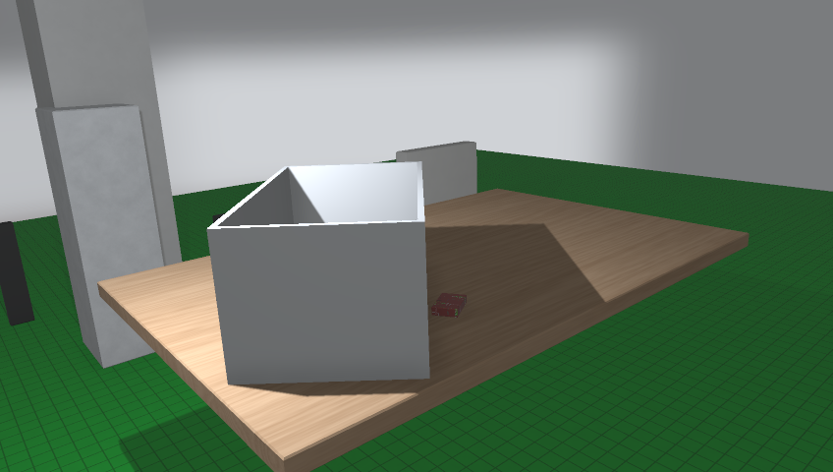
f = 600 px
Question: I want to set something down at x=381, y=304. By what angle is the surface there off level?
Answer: Approximately 90°

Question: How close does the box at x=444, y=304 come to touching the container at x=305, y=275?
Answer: Approximately 0.3 inches

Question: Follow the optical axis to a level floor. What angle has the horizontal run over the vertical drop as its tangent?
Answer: Approximately 74°

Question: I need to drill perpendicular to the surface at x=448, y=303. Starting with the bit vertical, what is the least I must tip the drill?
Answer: Approximately 1°

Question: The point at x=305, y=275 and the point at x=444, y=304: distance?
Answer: Approximately 11.1 inches

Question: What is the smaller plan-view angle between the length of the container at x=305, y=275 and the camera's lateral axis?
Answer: Approximately 90°

